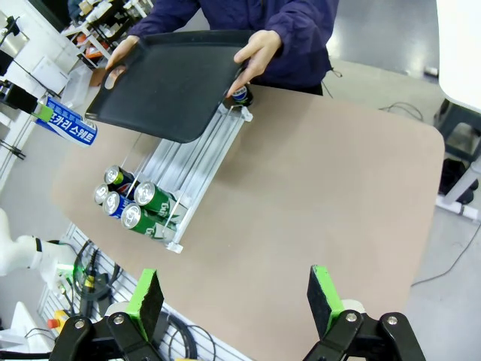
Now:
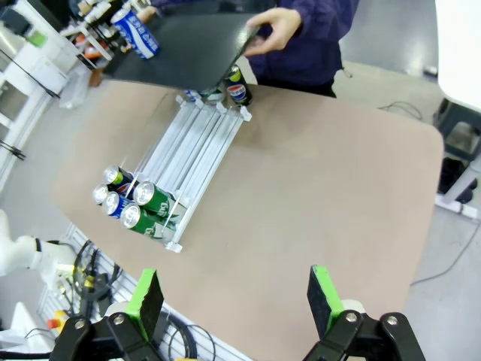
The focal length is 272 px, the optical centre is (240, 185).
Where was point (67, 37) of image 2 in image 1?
[68, 37]
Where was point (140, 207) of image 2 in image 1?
[141, 207]
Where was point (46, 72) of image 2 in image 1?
[46, 72]
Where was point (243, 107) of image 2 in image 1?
[244, 108]
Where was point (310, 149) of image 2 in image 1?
[310, 149]
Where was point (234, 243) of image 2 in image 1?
[235, 243]
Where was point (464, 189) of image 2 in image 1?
[464, 190]
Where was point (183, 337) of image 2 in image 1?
[183, 337]
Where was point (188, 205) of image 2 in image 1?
[188, 206]
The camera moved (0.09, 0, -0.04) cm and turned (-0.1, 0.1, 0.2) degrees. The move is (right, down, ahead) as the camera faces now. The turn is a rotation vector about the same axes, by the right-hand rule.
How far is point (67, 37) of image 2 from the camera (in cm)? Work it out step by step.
Match in image 1: (68, 37)
Lens distortion: too large to triangulate
Depth by eye ≈ 287.2 cm
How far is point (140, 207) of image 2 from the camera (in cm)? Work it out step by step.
Match in image 1: (141, 207)
Lens distortion: too large to triangulate
Depth by eye ≈ 51.8 cm
